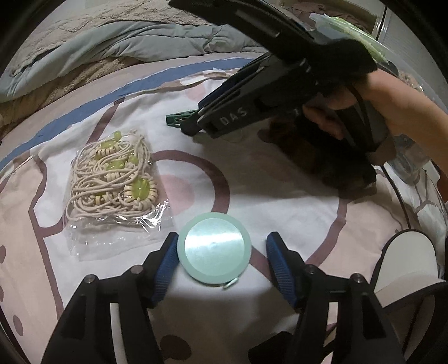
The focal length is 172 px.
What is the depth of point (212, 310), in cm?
9.3
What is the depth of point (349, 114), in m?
0.097
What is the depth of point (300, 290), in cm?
6.1
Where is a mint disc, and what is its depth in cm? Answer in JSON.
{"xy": [213, 247], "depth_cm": 10.6}
